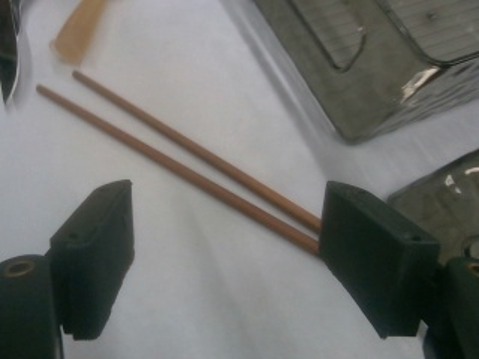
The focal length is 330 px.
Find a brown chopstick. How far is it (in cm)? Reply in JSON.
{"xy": [306, 219], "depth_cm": 18.5}
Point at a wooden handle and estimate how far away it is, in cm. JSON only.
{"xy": [71, 44], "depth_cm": 21.3}
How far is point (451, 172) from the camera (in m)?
0.144
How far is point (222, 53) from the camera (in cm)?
22.8
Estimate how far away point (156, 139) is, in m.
0.199
